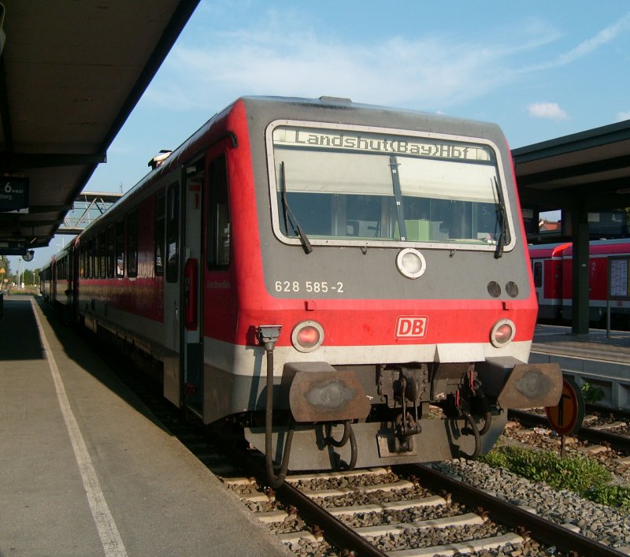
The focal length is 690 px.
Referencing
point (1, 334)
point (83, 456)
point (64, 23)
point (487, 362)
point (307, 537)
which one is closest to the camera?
point (307, 537)

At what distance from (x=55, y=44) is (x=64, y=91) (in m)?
1.95

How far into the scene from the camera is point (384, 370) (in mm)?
5336

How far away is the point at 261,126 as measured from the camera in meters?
5.18

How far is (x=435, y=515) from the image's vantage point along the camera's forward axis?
5043 millimetres

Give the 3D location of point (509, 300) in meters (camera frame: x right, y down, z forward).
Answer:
(1.56, 0.18, 5.58)

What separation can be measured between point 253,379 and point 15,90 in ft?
26.1

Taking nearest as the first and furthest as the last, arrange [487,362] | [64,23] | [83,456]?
[487,362], [83,456], [64,23]

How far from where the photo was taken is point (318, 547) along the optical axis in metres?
4.46

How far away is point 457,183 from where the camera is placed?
5.75 meters

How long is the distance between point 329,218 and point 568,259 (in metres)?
22.0

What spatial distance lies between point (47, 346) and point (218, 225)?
500 inches

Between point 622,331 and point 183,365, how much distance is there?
1792cm

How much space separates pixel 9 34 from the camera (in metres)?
8.40

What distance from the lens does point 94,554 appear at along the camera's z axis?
4250mm

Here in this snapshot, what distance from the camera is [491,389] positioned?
536 centimetres

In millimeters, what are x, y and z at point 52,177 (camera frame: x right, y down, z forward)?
(-6914, -2654, 18281)

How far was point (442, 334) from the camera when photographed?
539 centimetres

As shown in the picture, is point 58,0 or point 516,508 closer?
point 516,508

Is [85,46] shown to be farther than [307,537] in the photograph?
Yes

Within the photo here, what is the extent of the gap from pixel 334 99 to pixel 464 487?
10.7 feet

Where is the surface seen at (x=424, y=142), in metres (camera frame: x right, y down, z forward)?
(0.89, -1.10, 5.66)
